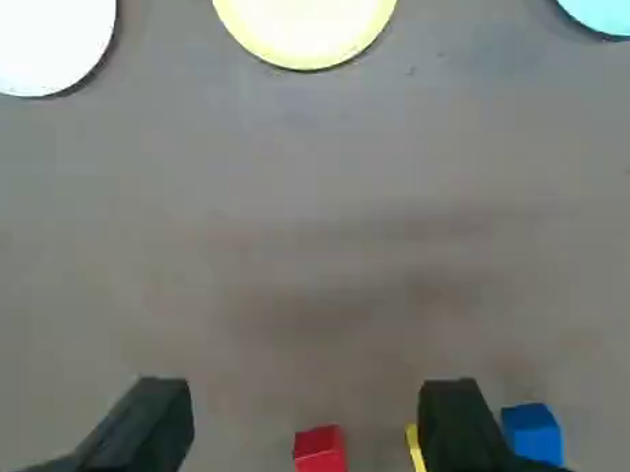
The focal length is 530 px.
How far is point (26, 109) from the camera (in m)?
0.537
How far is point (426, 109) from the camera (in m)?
0.543
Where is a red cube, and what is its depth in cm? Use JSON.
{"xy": [319, 458], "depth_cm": 55.3}
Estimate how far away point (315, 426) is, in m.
0.605
